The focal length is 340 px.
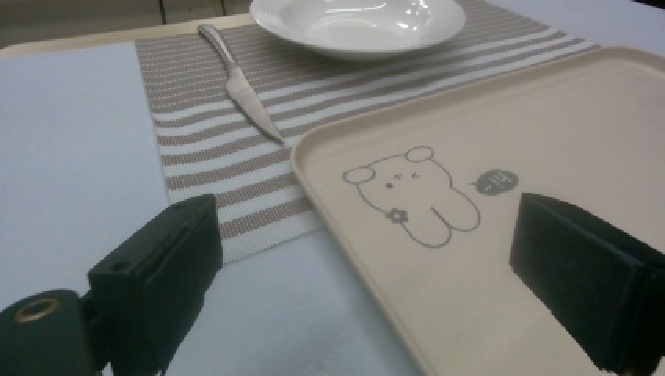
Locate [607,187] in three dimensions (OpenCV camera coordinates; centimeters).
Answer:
(17.5, -0.1, 21.5)

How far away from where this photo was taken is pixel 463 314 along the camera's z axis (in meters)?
0.15

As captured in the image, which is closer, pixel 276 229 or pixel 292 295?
pixel 292 295

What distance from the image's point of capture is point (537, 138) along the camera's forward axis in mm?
246

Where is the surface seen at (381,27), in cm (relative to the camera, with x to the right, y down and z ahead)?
(5.4, -17.7, 37.3)

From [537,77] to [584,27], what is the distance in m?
0.19

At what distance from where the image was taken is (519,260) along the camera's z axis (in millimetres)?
90

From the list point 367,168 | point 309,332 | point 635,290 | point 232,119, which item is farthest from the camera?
point 232,119

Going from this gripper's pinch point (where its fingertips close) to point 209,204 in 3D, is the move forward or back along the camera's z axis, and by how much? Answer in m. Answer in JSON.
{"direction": "back", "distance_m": 0.026}

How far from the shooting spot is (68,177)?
0.674ft

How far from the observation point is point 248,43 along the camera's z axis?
34.8 cm

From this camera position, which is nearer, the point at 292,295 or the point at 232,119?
the point at 292,295

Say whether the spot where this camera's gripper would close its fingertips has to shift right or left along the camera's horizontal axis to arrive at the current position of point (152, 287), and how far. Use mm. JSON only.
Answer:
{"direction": "left", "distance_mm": 43}

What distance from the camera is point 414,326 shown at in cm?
14.9

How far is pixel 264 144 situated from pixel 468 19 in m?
0.32

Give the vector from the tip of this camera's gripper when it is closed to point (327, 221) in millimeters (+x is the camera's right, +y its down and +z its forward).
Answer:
(-13, 10, 63)

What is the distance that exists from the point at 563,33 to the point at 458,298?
38.6 centimetres

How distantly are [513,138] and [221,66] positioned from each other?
25.4cm

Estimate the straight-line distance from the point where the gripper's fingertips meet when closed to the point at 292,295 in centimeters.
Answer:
6.9

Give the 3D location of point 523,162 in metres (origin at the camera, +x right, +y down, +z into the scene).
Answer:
(0.128, -0.018, 0.229)

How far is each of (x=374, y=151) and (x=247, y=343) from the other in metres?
0.14

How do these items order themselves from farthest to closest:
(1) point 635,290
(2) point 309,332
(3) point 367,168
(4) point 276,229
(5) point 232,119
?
(5) point 232,119 > (3) point 367,168 > (4) point 276,229 > (2) point 309,332 > (1) point 635,290

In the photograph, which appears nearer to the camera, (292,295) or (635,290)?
(635,290)

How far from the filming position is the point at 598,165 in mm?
230

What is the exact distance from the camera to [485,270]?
0.17 meters

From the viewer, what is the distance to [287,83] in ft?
0.95

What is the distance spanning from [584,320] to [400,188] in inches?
5.46
